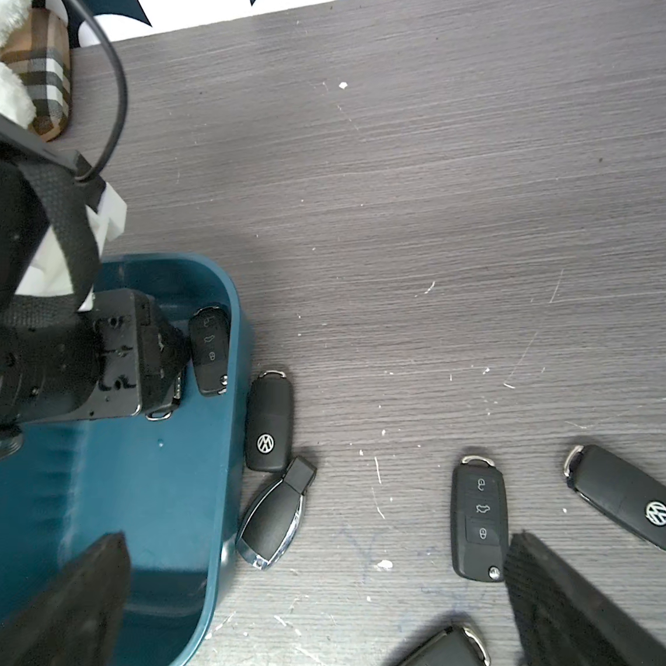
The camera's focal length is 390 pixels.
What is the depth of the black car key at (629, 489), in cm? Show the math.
True span ~ 3.3 cm
Edge pixels: (611, 518), (642, 471)
Apparent span = sqrt((642 - 611)**2 + (518 - 471)**2) = 56 px
Depth = focal length * true span / apparent span = 390 * 3.3 / 56 = 23.0 cm
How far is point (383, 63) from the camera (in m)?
0.384
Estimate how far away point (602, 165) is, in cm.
31.5
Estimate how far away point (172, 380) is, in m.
0.235
